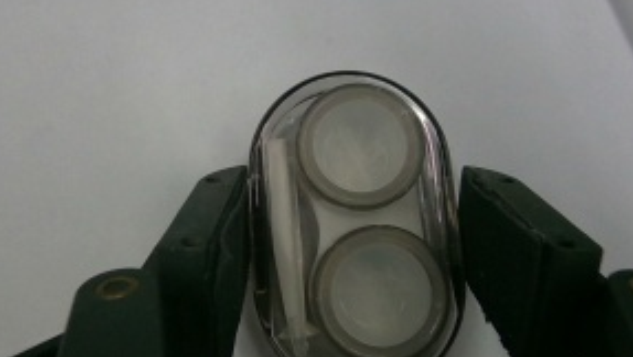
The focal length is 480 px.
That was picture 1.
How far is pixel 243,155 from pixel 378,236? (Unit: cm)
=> 4.0 centimetres
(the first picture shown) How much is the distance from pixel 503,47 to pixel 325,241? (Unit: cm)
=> 7.0 centimetres
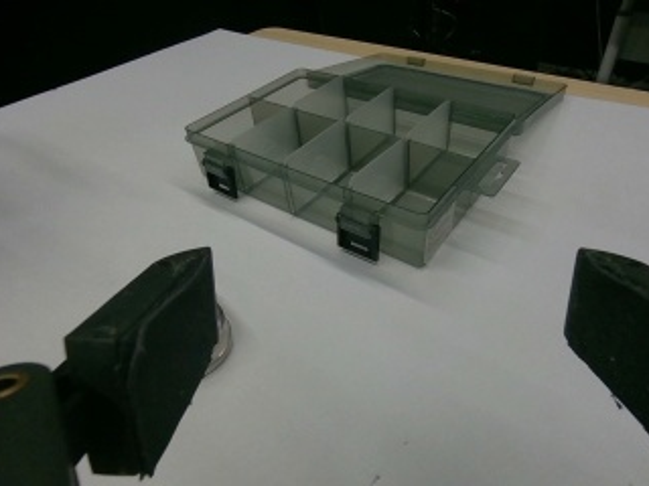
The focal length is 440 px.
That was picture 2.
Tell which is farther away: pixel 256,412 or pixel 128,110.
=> pixel 128,110
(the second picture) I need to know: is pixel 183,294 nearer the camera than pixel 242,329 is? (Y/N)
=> Y
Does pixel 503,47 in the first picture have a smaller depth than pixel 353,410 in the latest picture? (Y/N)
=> Y
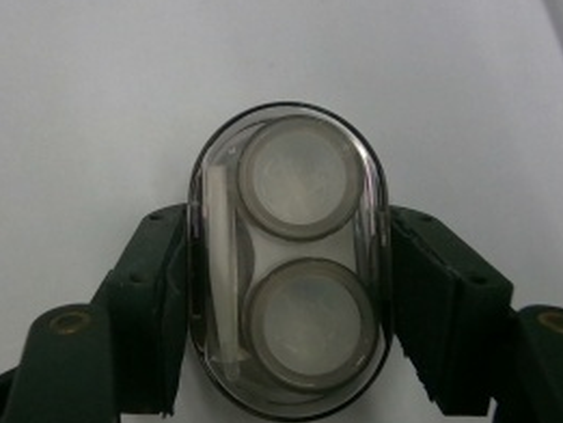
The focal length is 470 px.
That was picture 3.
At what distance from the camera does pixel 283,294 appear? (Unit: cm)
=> 8.1 centimetres
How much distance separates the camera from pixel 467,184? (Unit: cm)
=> 11.9 centimetres
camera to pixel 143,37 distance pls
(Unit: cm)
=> 11.5 centimetres
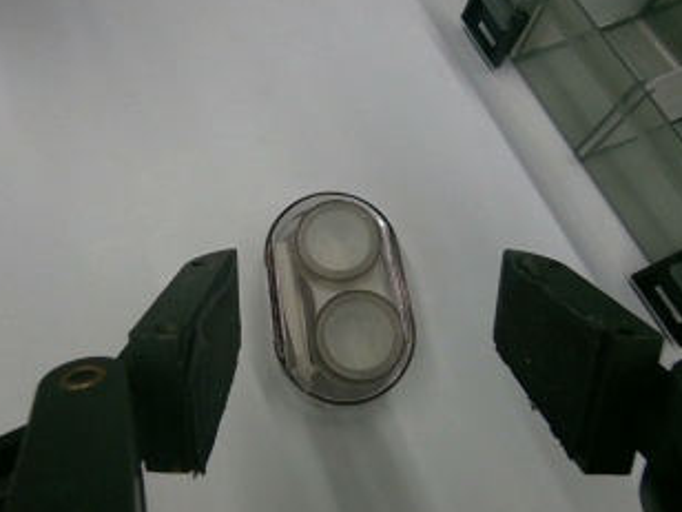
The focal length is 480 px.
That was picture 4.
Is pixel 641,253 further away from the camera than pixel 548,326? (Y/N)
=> Y
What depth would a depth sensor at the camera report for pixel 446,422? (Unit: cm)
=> 14.8 centimetres
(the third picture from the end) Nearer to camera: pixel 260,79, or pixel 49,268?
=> pixel 49,268
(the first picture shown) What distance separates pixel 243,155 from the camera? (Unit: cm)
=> 11.5 centimetres
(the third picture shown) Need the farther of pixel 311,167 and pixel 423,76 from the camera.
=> pixel 423,76
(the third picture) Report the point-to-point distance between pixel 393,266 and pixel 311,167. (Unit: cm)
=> 2.3 centimetres
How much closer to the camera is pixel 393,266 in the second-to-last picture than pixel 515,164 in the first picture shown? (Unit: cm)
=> 3.0 centimetres
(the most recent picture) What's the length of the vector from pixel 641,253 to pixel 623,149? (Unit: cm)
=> 3.8 centimetres
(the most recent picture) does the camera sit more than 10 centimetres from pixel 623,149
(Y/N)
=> Y
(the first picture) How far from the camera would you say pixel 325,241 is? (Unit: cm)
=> 9.5 centimetres
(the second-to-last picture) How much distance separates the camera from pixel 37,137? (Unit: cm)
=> 11.0 centimetres
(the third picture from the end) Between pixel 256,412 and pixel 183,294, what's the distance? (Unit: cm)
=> 13.4 centimetres
